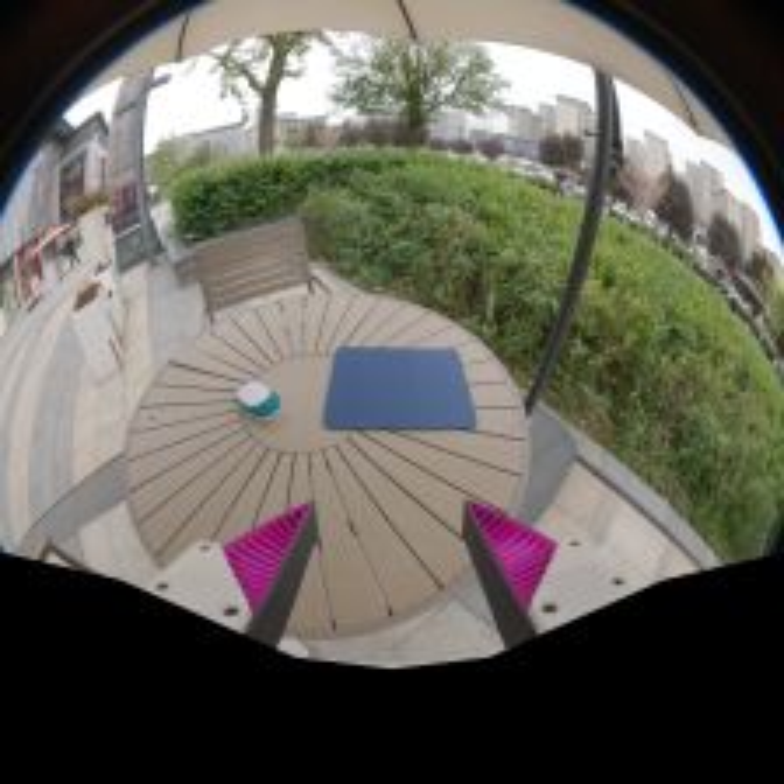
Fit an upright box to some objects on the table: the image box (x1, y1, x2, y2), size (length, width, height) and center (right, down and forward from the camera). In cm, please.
teal and white cup: [238, 382, 280, 420]; [8.7, 5.0, 3.4]; [-23.0, 1.9, 49.3] cm

